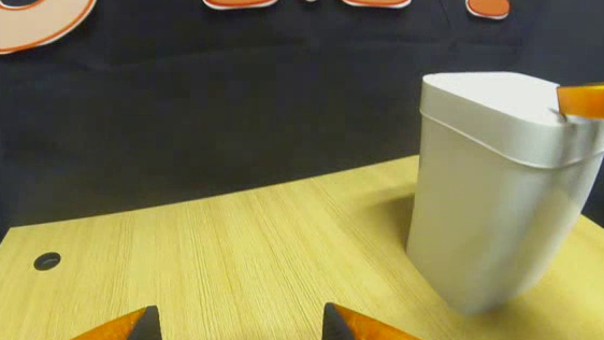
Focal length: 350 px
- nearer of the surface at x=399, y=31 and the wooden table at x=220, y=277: wooden table at x=220, y=277
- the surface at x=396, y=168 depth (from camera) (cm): 73.5
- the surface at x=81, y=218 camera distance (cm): 53.1
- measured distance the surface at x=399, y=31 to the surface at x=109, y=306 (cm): 68.2
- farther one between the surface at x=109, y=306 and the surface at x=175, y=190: surface at x=175, y=190
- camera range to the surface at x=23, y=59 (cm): 35.0
